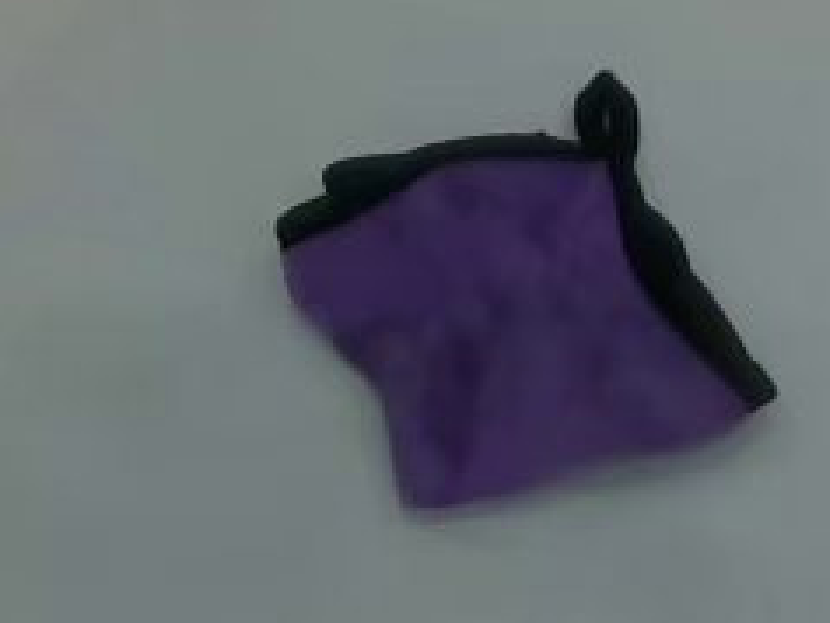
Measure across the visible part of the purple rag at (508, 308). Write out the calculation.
True span ≈ 9.7 cm
Edges: (368, 378), (669, 229)
Span in the image = √((669 - 368)² + (378 - 229)²) = 336 px
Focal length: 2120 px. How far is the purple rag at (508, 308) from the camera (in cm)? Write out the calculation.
Distance = focal length · true span / span in the image = 2120 · 9.7 / 336 = 61.2 cm
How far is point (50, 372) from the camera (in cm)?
61.0
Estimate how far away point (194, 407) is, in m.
0.599
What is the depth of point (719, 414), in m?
0.575
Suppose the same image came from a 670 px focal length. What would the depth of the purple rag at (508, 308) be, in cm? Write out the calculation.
Distance = focal length · true span / span in the image = 670 · 9.7 / 336 = 19.3 cm
